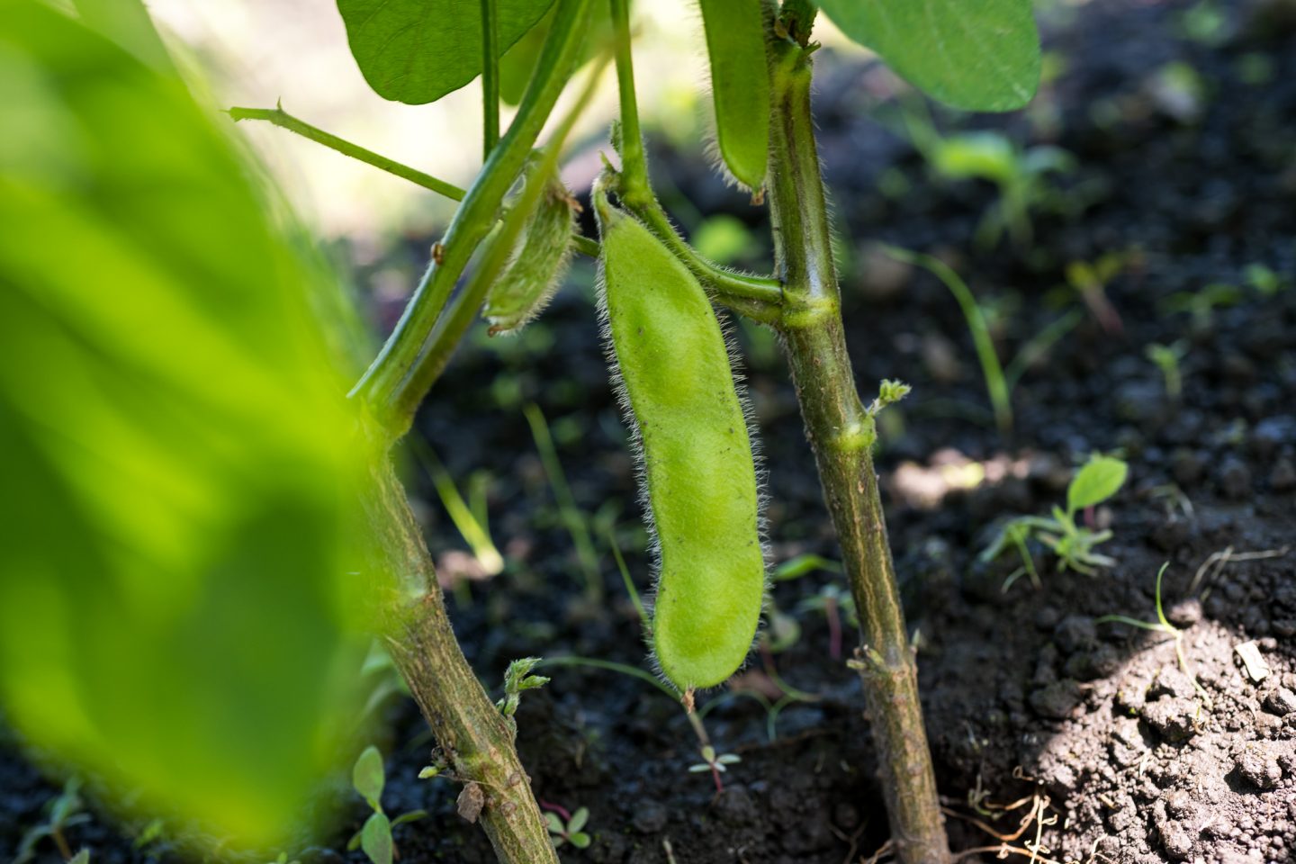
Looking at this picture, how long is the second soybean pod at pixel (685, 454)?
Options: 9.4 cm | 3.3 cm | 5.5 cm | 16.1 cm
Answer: 5.5 cm
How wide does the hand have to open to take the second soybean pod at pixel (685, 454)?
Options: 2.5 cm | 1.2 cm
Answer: 1.2 cm
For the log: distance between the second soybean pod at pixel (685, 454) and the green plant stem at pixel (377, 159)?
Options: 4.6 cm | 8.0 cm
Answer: 4.6 cm
